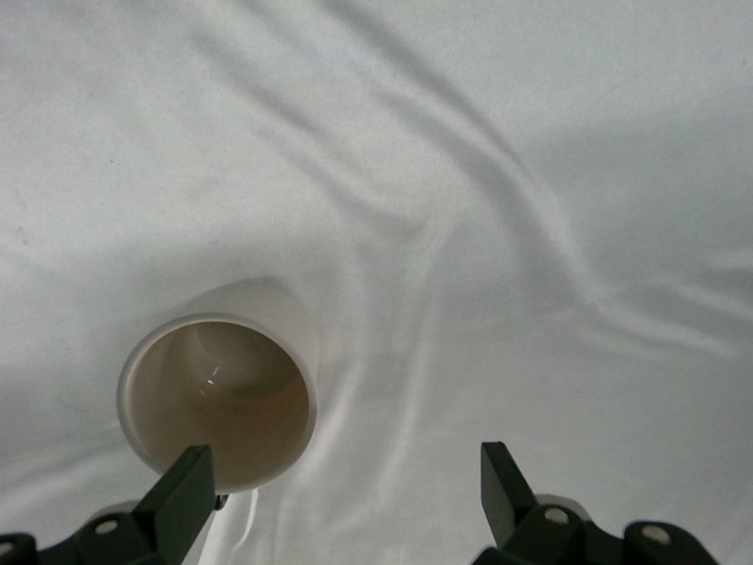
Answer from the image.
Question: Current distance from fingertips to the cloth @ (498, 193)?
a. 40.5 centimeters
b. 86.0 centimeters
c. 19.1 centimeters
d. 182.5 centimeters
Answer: c. 19.1 centimeters

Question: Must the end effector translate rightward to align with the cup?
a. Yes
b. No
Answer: b. No

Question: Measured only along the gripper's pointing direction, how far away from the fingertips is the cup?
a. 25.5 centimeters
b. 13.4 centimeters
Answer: b. 13.4 centimeters

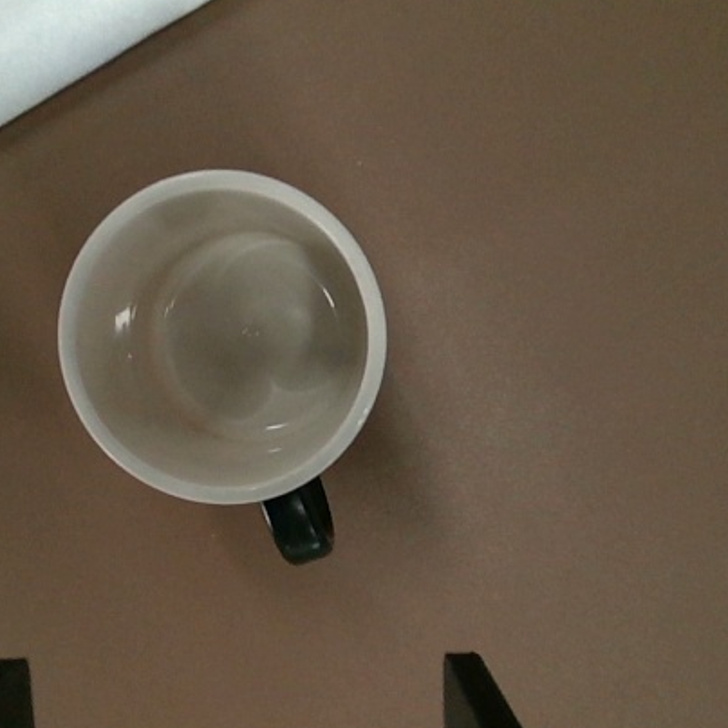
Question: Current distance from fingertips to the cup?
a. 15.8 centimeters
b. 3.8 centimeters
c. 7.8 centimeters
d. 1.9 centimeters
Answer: a. 15.8 centimeters

